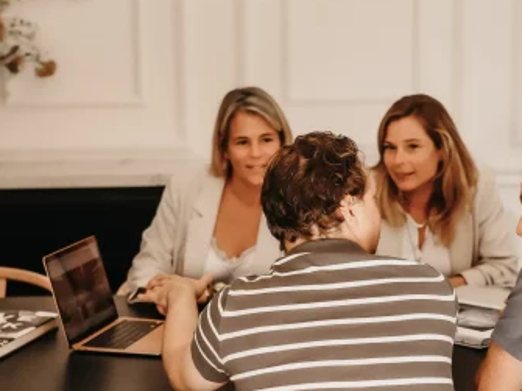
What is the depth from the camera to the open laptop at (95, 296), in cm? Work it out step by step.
Edges: (60, 321), (163, 321)
Actual size parallel to the image plane: about 21.0 cm
Size in pixels = 163 - 60 = 103 px
Focal length: about 1160 px
Distance from the camera = focal length * actual size / size in pixels = 1160 * 21.0 / 103 = 236.5 cm
